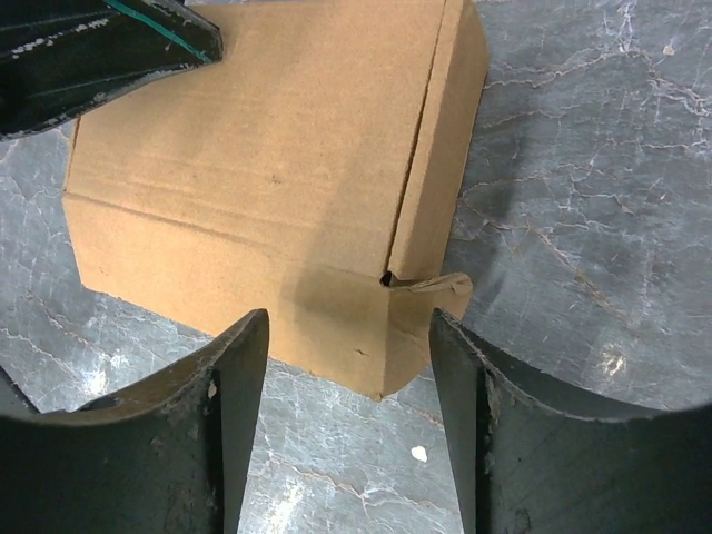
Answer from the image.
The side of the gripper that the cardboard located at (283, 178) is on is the left.
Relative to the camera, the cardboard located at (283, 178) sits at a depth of 0.154 metres.
